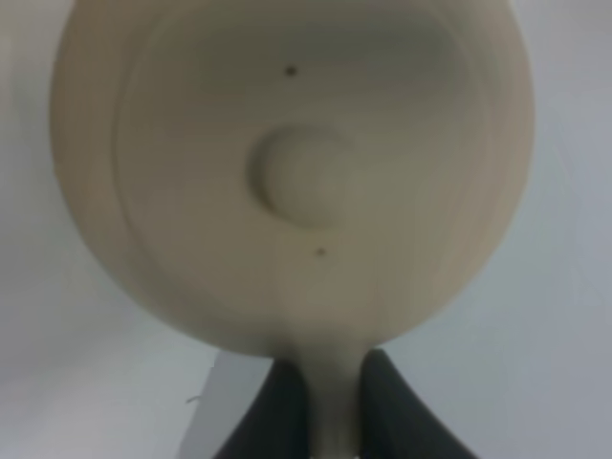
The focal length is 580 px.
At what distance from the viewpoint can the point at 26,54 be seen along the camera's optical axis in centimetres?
14.8

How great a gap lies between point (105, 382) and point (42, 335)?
40 mm

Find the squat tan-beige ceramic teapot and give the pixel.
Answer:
(292,171)

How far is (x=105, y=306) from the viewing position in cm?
21.0

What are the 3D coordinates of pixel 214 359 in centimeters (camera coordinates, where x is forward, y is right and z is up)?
(27.7, -4.4, -6.1)

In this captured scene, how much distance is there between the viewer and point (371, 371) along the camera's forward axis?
0.105 m

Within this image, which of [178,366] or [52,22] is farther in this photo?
[178,366]

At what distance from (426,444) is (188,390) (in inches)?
8.08

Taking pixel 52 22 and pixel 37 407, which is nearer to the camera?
pixel 52 22

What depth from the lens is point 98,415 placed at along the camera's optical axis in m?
0.229

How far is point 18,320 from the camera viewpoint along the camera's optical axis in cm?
18.4

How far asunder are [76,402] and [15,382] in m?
0.029

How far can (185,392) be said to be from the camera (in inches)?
10.54

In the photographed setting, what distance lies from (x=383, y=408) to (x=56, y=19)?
125 mm

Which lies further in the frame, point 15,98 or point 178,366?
point 178,366

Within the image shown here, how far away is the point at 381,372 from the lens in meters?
0.105

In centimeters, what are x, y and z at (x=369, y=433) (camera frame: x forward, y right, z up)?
(9.8, 1.0, -3.4)

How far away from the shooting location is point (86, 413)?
0.224 m
